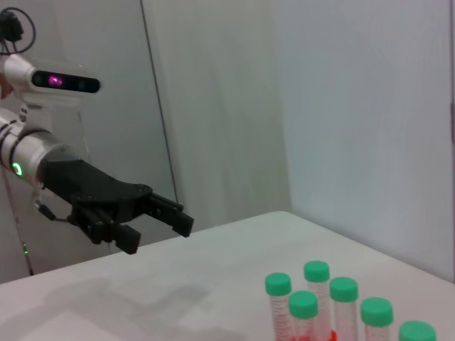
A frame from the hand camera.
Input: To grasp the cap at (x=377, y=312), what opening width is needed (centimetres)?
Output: Maybe 2 centimetres.
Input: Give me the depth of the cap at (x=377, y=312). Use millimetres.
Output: 276 millimetres from the camera.
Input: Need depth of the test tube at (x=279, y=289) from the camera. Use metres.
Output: Close to 0.33 metres.
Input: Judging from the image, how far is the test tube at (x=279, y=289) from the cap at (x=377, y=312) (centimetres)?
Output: Roughly 8 centimetres.
